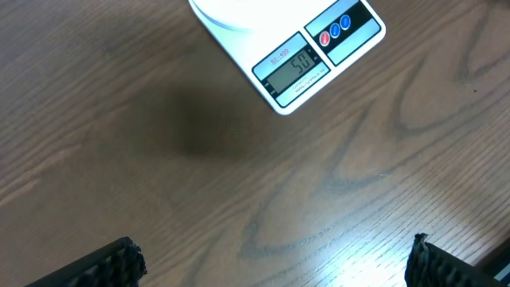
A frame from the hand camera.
Where's the small display located at (x=300, y=64) relative to the claw, left or right?
Answer:
Right.
The gripper needs to line up with the scale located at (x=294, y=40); what side-to-side move does that take, in cm?
Answer:
Right 2.0 cm.
Do the fingers need to come up or go down in the wrist cam's view to aim at the scale?
Answer:
Up.
How much further along its pointing direction must the tool tip go to reach the level of the small display located at (x=300, y=64), in cm?
Answer:
~24.7 cm.
how far forward along the approach axis is the scale relative to the finger tips
[cm]
Answer:
~25.8 cm.
